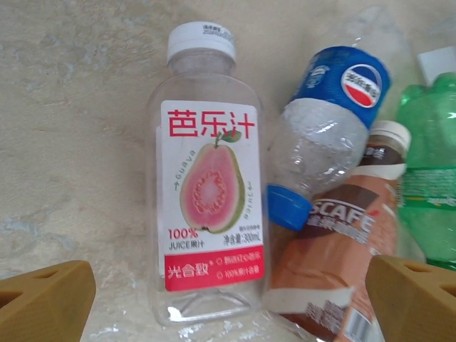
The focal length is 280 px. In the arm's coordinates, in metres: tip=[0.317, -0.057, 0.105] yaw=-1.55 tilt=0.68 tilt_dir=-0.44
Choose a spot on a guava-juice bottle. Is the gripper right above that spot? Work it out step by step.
Guava-juice bottle: pixel (208, 228)
Spot straight below the gripper: (197, 252)
Offset right in the image ≈ 0.005 m
Offset up in the image ≈ 0.011 m
Image right, in the arm's axes = (cos(yaw), sin(yaw)) = (cos(-1.55), sin(-1.55)) = (0.021, -1.000)
Image up, in the arm's axes = (-sin(yaw), cos(yaw)) = (1.000, 0.021)
Move = offset right × image right + offset up × image up = 0.005 × (0.021, -1.000) + 0.011 × (1.000, 0.021) = (0.011, -0.005) m
Target = tip + move = (0.317, -0.057) + (0.011, -0.005) = (0.328, -0.062) m
Length of the move = √(0.011² + (-0.005)²) = 0.012 m
Lined up (within 0.02 m)? 0.012 < 0.02, so yes
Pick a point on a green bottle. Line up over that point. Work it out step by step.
Green bottle: pixel (426, 210)
Spot straight below the gripper: (197, 252)
Offset right in the image ≈ 0.171 m
Offset up in the image ≈ 0.020 m
Image right, in the arm's axes = (cos(yaw), sin(yaw)) = (cos(-1.55), sin(-1.55)) = (0.021, -1.000)
Image up, in the arm's axes = (-sin(yaw), cos(yaw)) = (1.000, 0.021)
Move = offset right × image right + offset up × image up = 0.171 × (0.021, -1.000) + 0.020 × (1.000, 0.021) = (0.024, -0.171) m
Target = tip + move = (0.317, -0.057) + (0.024, -0.171) = (0.341, -0.228) m
Length of the move = √(0.024² + (-0.171)²) = 0.173 m
Lined up already (within 0.02 m)? 0.173 ≥ 0.02, so no
